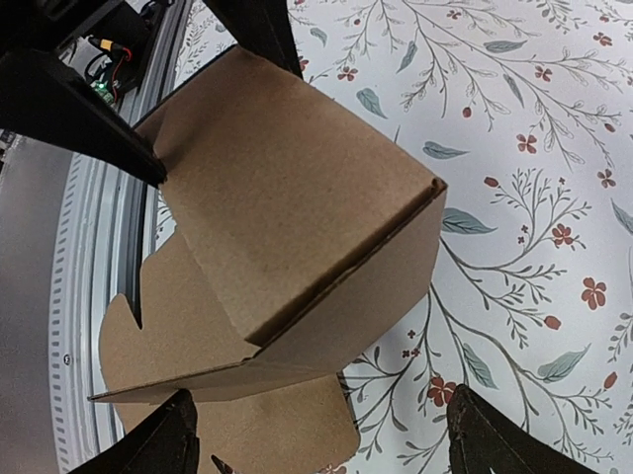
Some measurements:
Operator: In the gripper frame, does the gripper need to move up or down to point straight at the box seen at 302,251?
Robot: Up.
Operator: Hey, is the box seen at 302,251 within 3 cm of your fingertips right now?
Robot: No.
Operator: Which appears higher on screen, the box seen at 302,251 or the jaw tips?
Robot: The box seen at 302,251.
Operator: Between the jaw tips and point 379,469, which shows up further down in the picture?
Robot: Point 379,469.
